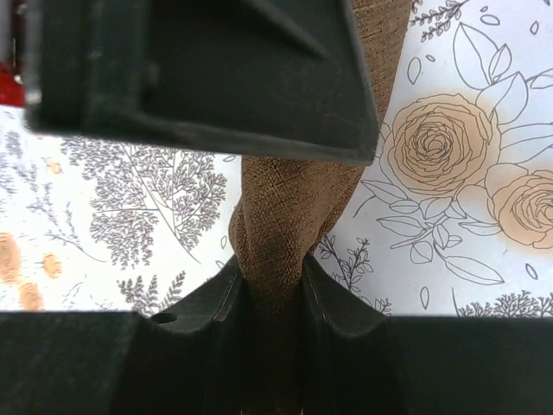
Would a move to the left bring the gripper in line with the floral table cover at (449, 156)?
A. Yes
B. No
B. No
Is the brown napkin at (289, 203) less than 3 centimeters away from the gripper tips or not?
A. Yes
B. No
B. No
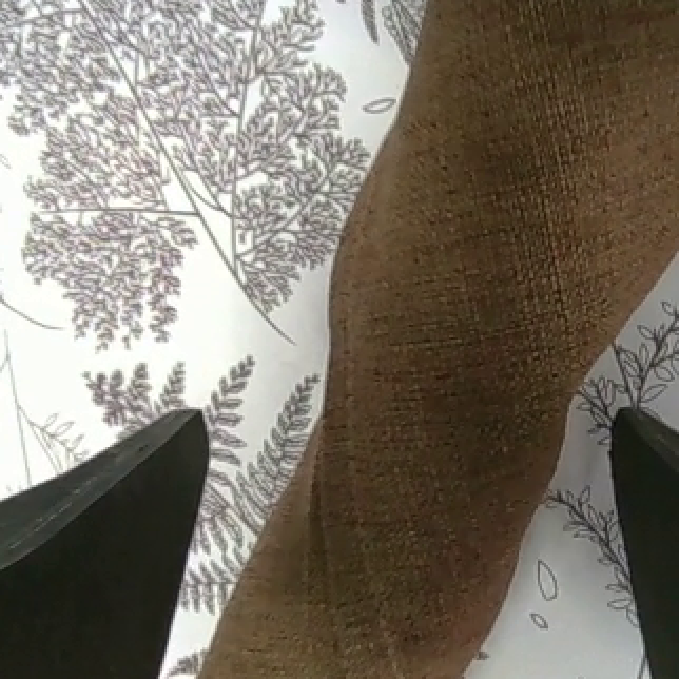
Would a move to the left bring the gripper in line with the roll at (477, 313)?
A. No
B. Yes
A. No
